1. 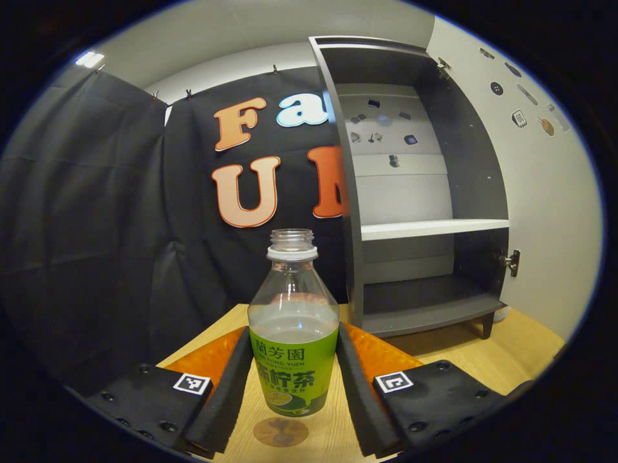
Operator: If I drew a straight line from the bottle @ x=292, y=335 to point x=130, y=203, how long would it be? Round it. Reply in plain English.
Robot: A string stretched from the bottle @ x=292, y=335 to point x=130, y=203 would measure 88 centimeters.
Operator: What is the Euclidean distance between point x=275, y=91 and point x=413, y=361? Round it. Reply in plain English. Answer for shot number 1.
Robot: The distance separating point x=275, y=91 and point x=413, y=361 is roughly 114 centimeters.
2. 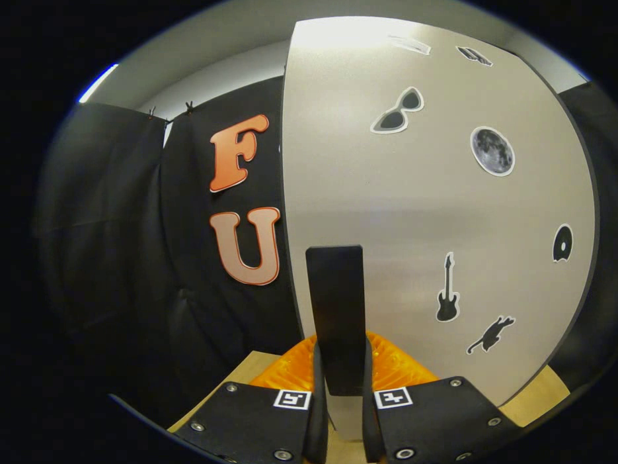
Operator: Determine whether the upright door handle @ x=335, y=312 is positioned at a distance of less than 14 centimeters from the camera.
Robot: Yes
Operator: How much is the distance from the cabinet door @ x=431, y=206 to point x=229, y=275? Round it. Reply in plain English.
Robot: Between the cabinet door @ x=431, y=206 and point x=229, y=275, the distance is 65 centimeters.
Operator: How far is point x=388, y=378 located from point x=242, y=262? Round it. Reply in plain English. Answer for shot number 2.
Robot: The distance separating point x=388, y=378 and point x=242, y=262 is roughly 61 centimeters.
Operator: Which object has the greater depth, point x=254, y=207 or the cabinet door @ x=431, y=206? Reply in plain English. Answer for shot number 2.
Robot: Between point x=254, y=207 and the cabinet door @ x=431, y=206, the greater distance from the camera belongs to point x=254, y=207.
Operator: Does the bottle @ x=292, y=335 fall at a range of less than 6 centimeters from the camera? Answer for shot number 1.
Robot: No
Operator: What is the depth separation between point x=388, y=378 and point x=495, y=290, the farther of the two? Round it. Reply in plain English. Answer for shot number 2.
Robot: Taking point x=388, y=378 as the reference, point x=495, y=290 is farther away by 5 centimeters.
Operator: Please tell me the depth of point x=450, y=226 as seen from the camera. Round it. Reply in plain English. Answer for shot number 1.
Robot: The distance from the camera to point x=450, y=226 comes out to 28 centimeters.
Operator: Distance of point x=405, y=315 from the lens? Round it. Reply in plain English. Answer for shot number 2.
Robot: By my estimate, point x=405, y=315 is 15 centimeters from the camera.
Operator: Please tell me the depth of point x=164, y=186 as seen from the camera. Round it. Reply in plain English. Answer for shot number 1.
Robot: The picture puts point x=164, y=186 at a depth of 77 centimeters.
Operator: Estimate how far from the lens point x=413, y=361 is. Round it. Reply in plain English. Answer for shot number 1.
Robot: Point x=413, y=361 has a depth from the camera of 8 centimeters.
